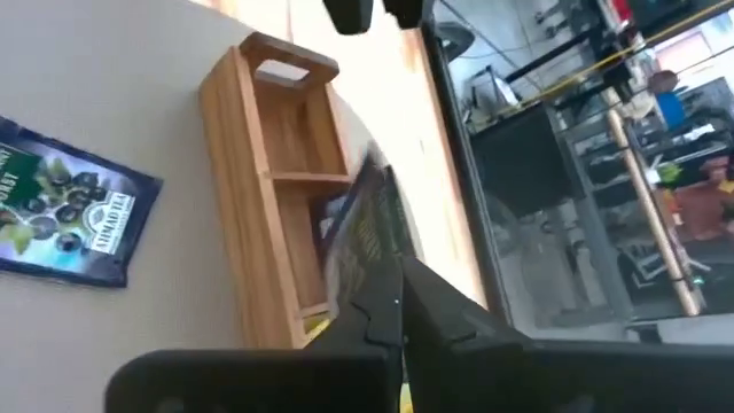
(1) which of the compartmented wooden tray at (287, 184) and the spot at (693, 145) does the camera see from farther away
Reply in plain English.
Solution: That's the spot at (693, 145).
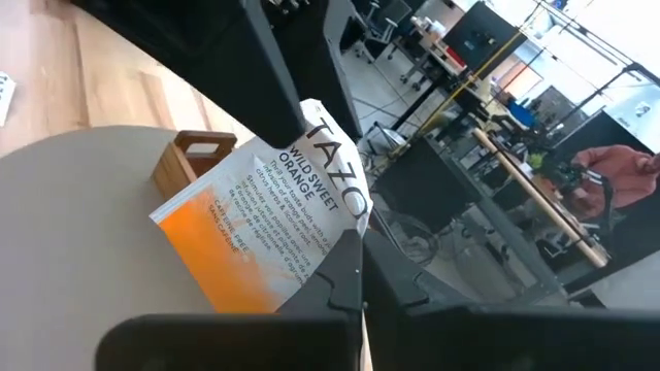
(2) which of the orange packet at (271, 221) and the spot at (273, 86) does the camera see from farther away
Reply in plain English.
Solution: That's the orange packet at (271, 221).
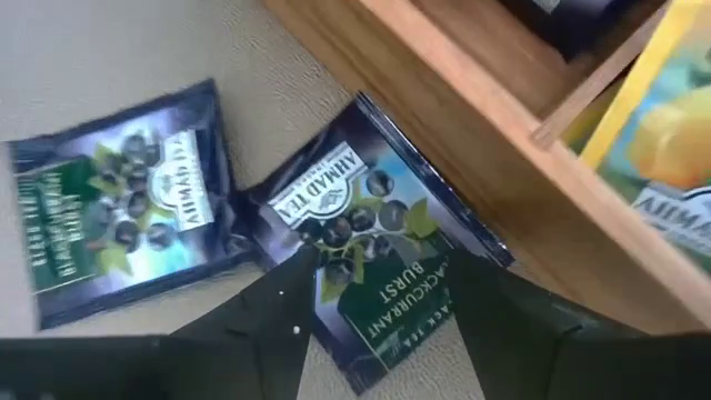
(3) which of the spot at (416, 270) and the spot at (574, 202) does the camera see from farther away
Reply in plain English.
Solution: That's the spot at (416, 270).
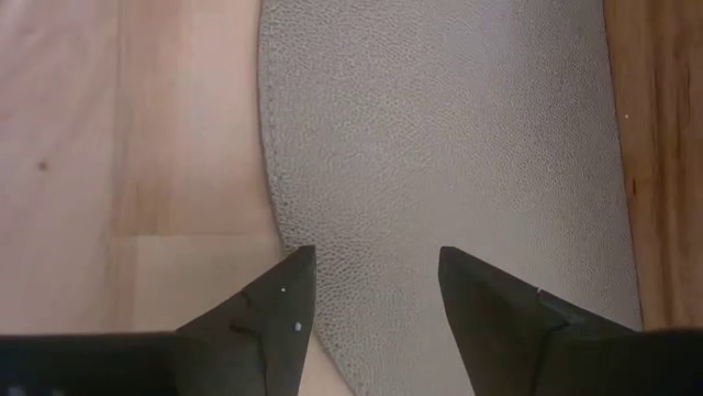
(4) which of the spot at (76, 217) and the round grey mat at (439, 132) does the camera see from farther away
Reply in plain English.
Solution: That's the round grey mat at (439, 132).
